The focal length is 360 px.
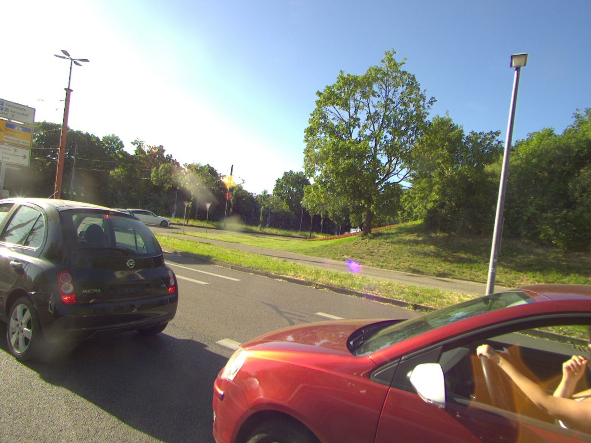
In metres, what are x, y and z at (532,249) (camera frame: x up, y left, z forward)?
(-1.28, -11.27, 18.00)

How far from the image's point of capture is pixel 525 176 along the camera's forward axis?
19536 millimetres

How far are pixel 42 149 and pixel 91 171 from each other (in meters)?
9.01

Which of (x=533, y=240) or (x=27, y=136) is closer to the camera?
(x=533, y=240)

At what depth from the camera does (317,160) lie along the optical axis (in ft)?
71.0

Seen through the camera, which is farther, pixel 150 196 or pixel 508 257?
pixel 150 196

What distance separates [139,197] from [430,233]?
2405 inches

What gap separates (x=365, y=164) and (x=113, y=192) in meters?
61.1

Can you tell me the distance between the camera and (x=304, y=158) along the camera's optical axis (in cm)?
2236

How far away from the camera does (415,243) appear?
21.0 m

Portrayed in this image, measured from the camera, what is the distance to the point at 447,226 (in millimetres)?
21860

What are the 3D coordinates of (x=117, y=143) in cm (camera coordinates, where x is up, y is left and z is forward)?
(1549, 3671, 7342)

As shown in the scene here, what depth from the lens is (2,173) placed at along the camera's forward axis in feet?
188

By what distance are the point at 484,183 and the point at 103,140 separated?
7150cm

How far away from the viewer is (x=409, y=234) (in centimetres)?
2286

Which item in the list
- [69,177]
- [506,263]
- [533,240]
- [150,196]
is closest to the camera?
[506,263]

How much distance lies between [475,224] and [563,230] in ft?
12.5

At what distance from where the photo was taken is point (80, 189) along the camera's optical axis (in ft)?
209

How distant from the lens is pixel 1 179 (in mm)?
58045

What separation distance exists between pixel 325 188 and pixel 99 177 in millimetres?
55231

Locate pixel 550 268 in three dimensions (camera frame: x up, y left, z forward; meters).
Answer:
(-1.91, -10.69, 15.91)

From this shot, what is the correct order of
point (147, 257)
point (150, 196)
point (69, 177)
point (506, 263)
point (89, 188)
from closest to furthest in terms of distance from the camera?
point (147, 257) < point (506, 263) < point (69, 177) < point (89, 188) < point (150, 196)

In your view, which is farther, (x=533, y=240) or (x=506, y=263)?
(x=533, y=240)
